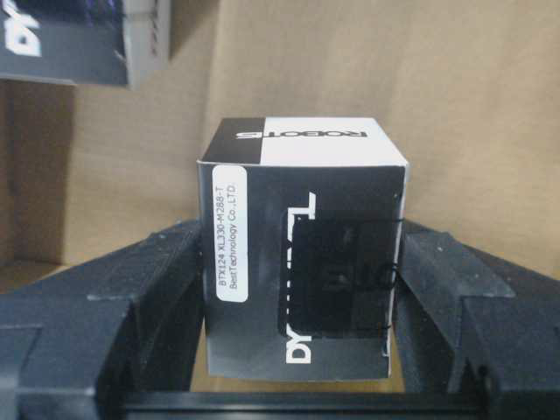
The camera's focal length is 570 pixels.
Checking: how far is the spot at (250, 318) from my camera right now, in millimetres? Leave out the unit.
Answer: 137
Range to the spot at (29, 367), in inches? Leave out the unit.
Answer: 3
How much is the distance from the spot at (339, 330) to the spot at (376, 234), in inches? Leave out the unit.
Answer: 1
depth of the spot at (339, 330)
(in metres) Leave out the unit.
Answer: 0.14
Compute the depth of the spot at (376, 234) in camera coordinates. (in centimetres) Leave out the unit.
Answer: 13
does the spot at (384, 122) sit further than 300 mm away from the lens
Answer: no
